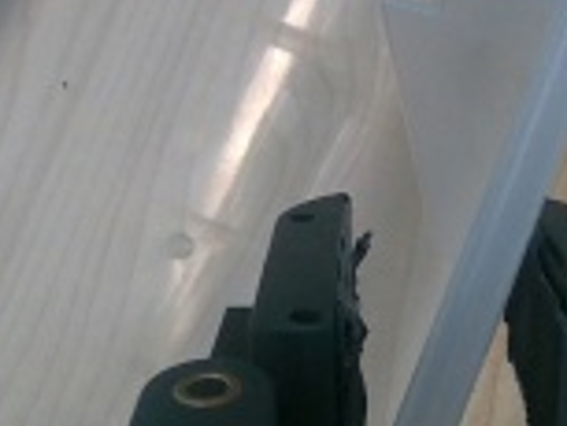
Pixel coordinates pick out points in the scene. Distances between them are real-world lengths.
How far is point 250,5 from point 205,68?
1.9cm

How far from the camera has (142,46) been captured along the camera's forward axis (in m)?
0.201

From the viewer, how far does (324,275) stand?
3.62 inches

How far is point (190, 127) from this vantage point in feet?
0.626

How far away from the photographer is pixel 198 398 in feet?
0.255

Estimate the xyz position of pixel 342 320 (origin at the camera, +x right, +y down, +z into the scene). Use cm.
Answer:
(0.7, 1.2, 8.6)

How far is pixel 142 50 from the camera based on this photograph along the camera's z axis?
0.200 meters

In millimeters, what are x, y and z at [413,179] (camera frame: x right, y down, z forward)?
(29, -7, 175)

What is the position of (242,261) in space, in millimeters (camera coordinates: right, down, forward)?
(-8, 11, 177)

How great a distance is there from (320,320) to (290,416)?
0.034 feet

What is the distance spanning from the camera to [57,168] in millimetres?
195

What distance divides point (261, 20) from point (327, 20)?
16 mm

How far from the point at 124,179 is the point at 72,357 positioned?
42mm

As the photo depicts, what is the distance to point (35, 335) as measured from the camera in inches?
7.19

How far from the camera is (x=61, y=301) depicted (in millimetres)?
184

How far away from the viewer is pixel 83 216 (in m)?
0.189

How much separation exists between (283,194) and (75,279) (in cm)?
5.0
